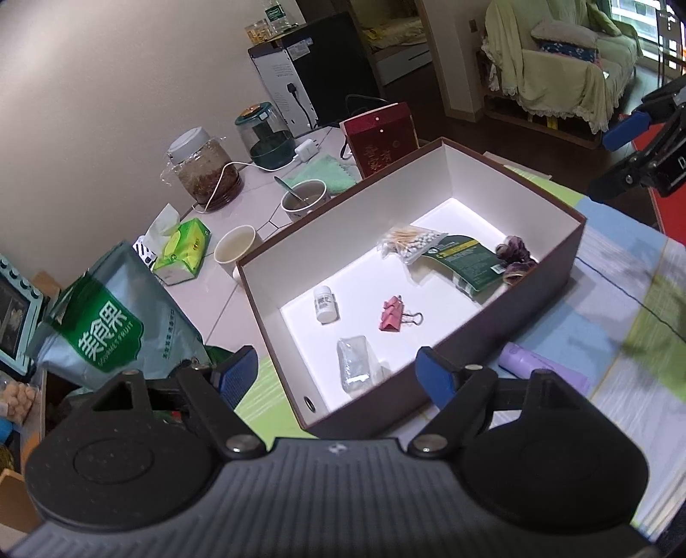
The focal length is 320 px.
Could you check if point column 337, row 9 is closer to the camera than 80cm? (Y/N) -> N.
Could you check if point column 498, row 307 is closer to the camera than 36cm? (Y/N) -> Y.
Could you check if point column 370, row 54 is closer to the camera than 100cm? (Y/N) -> N.
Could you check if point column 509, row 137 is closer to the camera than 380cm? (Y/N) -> Y.
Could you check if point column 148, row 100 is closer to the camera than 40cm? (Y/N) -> N.
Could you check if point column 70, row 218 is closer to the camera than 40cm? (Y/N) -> N.
